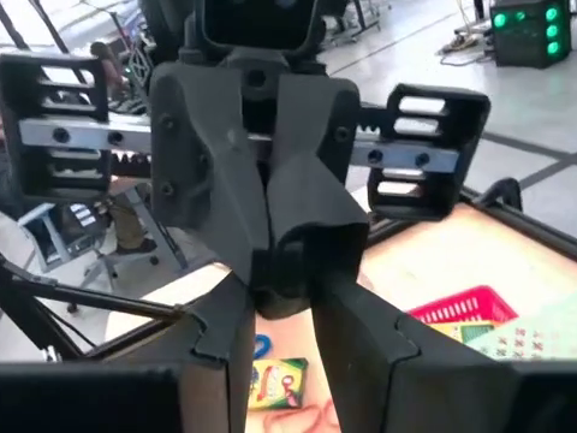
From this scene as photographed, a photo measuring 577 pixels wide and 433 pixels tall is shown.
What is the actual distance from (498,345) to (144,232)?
236.9 cm

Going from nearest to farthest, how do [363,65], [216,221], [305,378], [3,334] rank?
[216,221] < [305,378] < [3,334] < [363,65]

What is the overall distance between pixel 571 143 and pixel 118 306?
98.23 inches

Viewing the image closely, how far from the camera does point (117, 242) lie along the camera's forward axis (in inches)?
95.82

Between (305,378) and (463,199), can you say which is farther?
(463,199)

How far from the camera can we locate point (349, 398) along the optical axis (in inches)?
3.17

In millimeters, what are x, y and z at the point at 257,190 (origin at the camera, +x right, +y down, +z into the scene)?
(-8, -7, 100)

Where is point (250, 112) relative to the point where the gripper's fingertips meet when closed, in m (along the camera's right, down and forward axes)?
(-0.015, -0.058, 0.040)

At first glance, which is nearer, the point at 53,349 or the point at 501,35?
the point at 53,349

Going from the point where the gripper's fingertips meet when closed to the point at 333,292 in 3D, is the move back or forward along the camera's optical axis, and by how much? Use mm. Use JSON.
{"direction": "back", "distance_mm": 22}

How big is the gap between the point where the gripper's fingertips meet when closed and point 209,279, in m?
0.706

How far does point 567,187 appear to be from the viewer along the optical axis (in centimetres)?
196.5

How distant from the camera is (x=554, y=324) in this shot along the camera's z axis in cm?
32.5

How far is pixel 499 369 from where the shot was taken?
4.2 centimetres

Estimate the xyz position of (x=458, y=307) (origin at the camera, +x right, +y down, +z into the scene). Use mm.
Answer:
(199, 107, 480)

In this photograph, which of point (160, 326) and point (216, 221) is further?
point (160, 326)

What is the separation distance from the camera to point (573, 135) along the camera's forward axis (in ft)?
7.564

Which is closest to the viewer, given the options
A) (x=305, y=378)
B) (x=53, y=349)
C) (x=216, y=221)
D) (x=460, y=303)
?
(x=216, y=221)

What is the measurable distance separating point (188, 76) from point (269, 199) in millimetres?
55

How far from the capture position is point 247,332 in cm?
8.2

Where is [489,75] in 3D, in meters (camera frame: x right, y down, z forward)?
(1.656, -1.171, 3.384)

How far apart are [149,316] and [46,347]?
0.169 m

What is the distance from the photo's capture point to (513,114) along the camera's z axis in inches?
107.27

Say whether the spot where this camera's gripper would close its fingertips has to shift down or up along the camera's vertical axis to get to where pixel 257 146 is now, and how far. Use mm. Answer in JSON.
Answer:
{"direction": "up", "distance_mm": 44}

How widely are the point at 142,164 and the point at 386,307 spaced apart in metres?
0.116

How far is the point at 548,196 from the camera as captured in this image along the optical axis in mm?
1954

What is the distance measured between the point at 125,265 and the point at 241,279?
280.4cm
